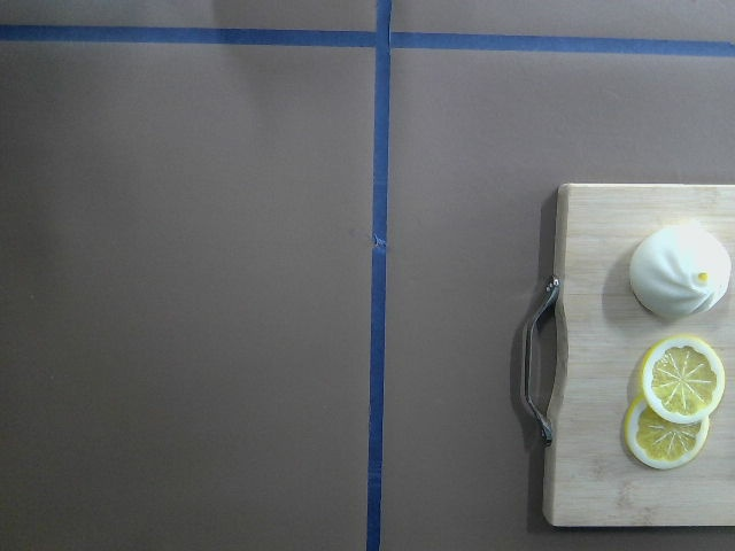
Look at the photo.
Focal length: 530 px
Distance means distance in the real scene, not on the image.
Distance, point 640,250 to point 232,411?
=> That's roughly 11.6 inches.
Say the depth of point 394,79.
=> Estimated at 14.1 inches.
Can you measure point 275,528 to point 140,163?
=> The distance is about 10.8 inches.
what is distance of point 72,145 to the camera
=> Its depth is about 14.1 inches.
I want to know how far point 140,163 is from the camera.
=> I'd say 14.1 inches.
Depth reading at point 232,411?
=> Somewhere near 14.8 inches.
